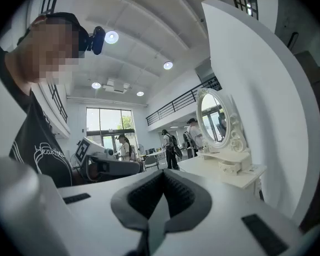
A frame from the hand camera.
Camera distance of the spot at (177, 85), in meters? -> 5.189m
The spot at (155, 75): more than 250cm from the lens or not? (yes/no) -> yes
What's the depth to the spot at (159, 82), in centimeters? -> 570.6cm
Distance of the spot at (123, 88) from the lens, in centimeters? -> 494.0cm
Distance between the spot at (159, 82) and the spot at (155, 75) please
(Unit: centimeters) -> 69.6cm
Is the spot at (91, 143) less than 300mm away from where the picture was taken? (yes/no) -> yes
